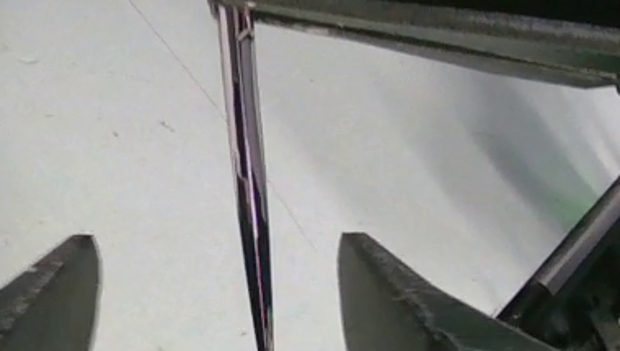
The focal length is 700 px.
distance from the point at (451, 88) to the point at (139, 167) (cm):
20.9
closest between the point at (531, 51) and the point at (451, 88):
point at (531, 51)
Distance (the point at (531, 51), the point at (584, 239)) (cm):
35.2
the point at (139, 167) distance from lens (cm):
32.3
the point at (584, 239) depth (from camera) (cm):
44.7
